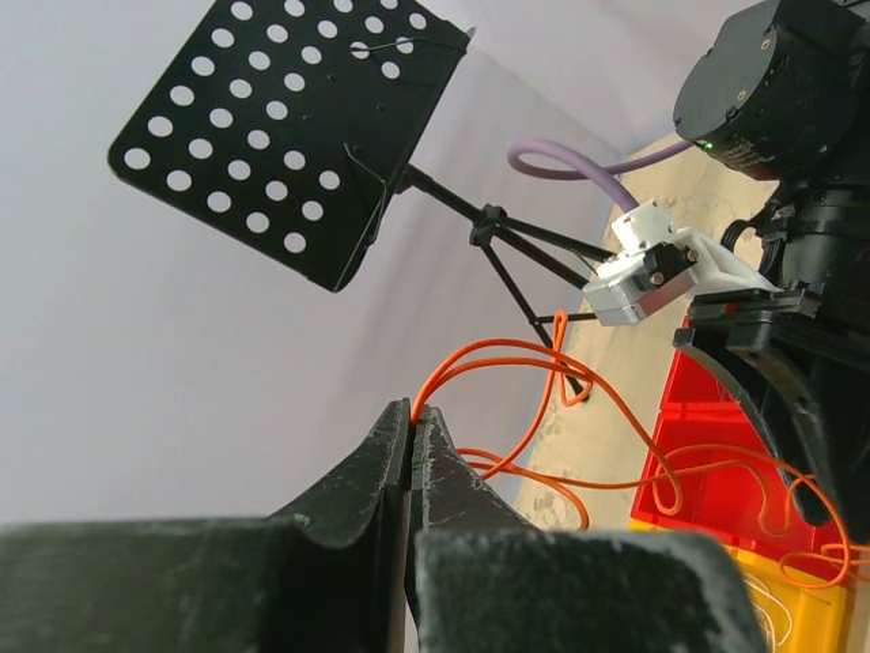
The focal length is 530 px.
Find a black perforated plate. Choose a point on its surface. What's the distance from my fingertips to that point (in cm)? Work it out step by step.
Where the fingertips would meet: at (414, 418), depth ≈ 14.8 cm
Black perforated plate: at (279, 129), depth ≈ 58.5 cm
Forward = object depth − fingertip depth = 58.5 − 14.8 = 43.7 cm
Right of the fingertips ≈ -17.4 cm
Down from the fingertips ≈ -24.7 cm
Straight-line distance = √(forward² + right² + down²) = √(43.7² + (-17.4)² + (-24.7)²) = 53.1 cm
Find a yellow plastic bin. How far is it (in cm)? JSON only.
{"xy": [813, 612], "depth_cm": 3.1}
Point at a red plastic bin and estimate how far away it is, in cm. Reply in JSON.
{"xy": [723, 497], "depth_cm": 55.4}
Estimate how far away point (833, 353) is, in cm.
23.0
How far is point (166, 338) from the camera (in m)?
0.75
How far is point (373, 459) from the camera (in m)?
0.10
